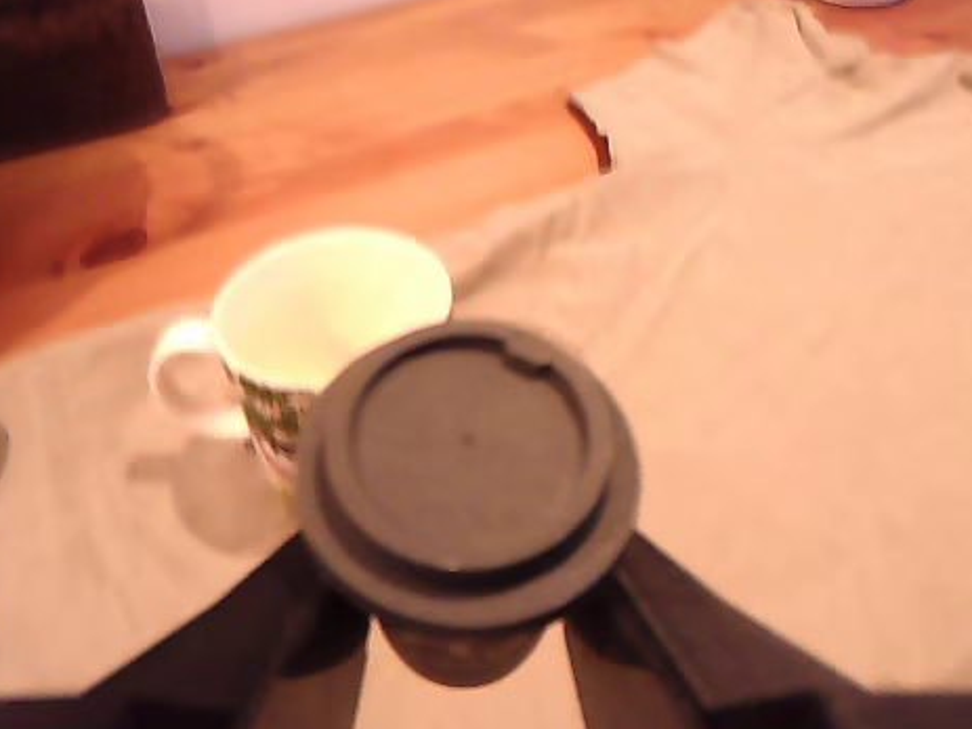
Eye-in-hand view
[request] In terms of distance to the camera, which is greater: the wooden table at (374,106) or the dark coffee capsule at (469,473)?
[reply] The wooden table
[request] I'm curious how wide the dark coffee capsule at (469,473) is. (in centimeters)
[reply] About 3.5 cm
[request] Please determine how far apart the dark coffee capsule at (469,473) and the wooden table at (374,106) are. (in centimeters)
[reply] About 51.9 cm
